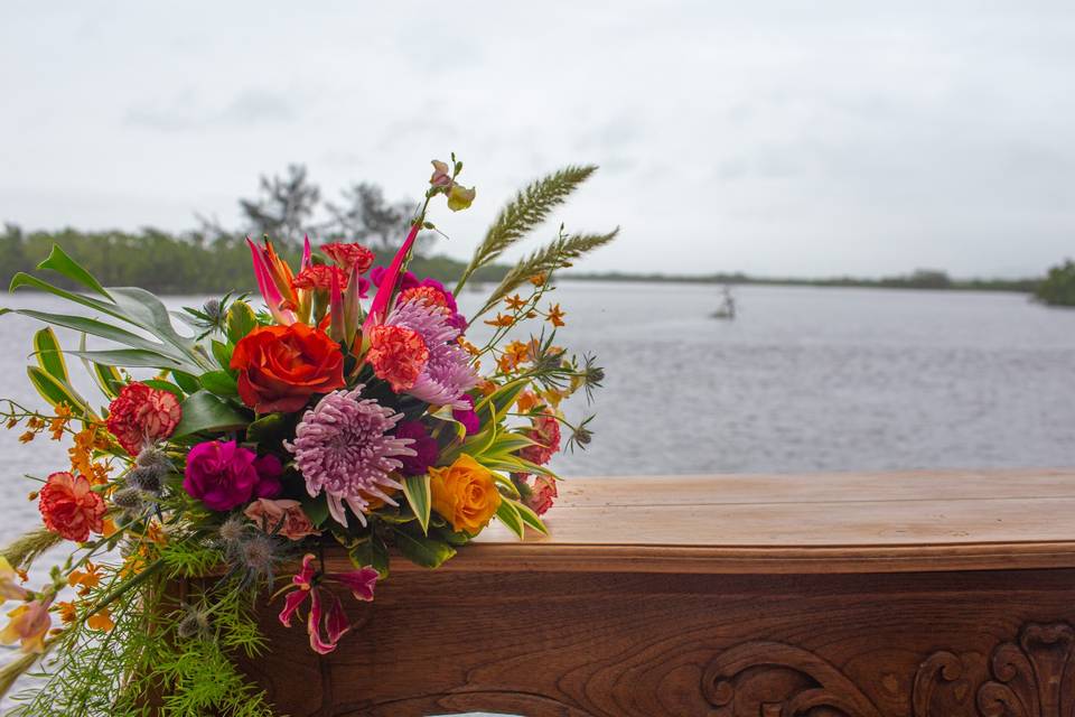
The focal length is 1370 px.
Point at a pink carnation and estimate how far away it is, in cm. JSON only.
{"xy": [281, 518], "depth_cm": 101.7}
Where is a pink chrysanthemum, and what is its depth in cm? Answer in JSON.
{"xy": [348, 452], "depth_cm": 101.5}
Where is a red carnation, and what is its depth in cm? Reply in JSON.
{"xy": [142, 416], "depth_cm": 101.4}
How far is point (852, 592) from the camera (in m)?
1.164
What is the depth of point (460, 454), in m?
1.105
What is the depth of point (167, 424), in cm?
101.3
